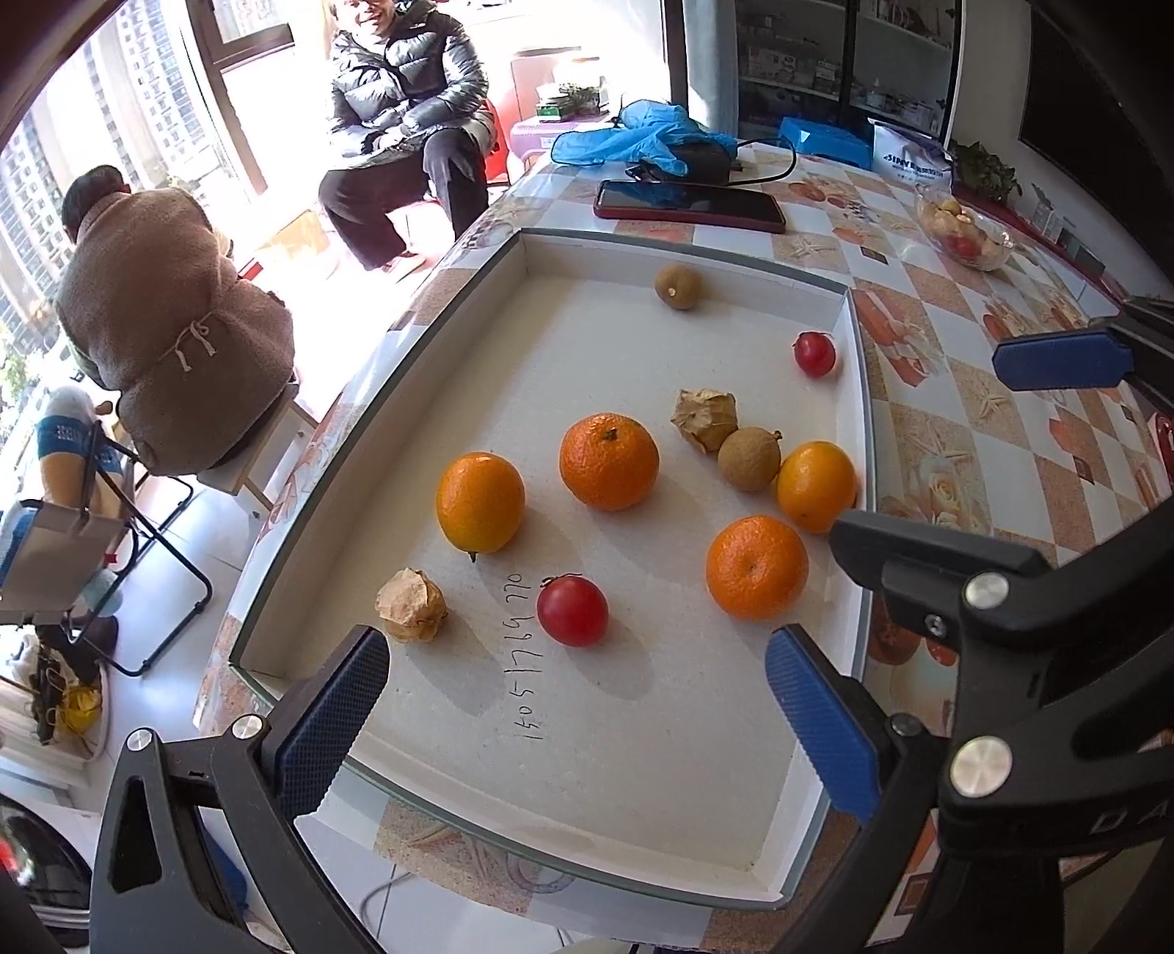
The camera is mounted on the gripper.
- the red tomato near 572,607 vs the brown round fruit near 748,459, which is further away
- the brown round fruit
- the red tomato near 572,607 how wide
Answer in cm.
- about 2.3 centimeters
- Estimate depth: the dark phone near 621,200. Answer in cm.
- about 31.6 centimeters
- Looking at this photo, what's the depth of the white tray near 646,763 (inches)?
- about 5.3 inches
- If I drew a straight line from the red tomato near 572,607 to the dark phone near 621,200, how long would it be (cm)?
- about 33.7 centimeters
